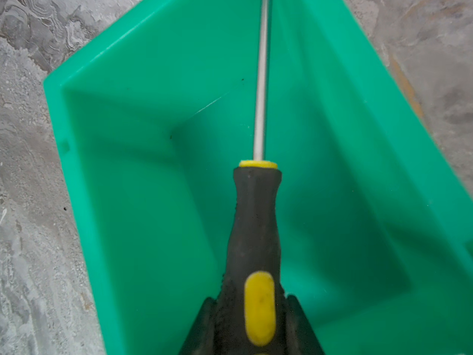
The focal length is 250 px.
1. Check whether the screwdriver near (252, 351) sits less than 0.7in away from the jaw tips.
nope
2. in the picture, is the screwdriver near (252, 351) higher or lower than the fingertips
lower
